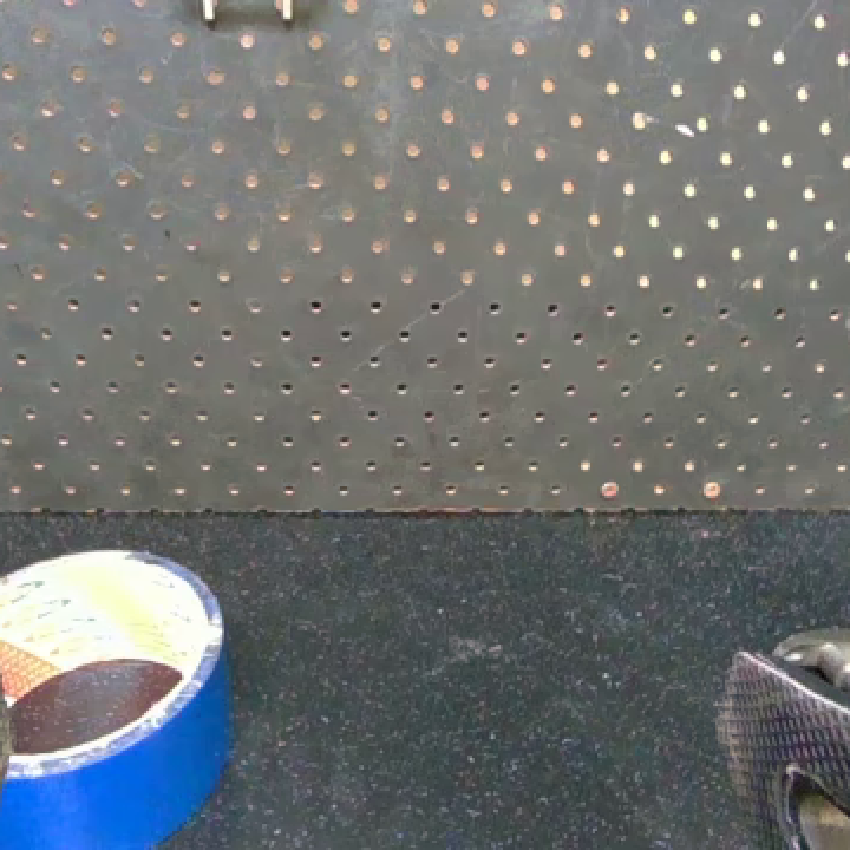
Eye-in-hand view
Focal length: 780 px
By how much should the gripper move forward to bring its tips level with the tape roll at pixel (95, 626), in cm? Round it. 14 cm.
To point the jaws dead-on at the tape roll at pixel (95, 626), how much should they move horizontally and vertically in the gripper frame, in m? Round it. Left 0.10 m, down 0.12 m.
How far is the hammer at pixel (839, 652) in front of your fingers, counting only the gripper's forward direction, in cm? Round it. 14 cm.
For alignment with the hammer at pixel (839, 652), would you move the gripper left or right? Right.
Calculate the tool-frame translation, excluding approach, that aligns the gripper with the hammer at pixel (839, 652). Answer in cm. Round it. Right 17 cm, down 13 cm.
